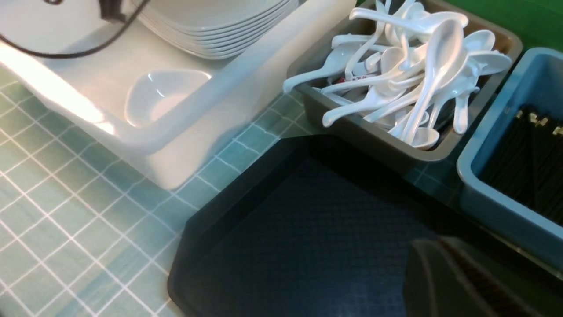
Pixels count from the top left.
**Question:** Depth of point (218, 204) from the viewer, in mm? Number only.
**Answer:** 472

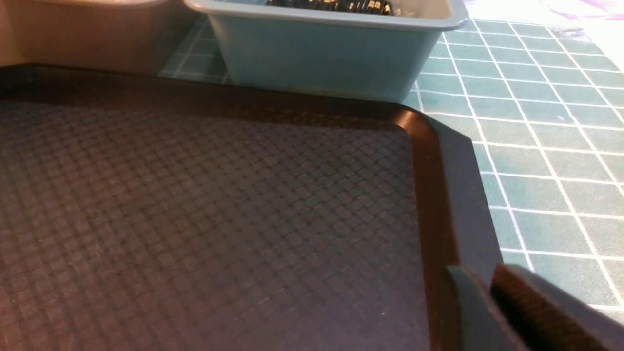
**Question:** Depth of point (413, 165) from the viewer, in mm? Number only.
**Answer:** 350

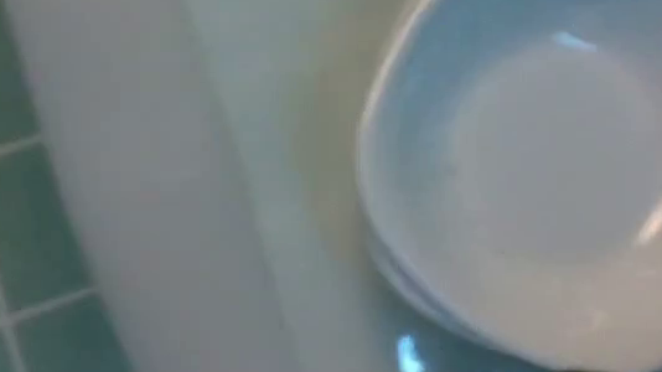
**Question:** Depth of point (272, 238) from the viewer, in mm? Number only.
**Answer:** 351

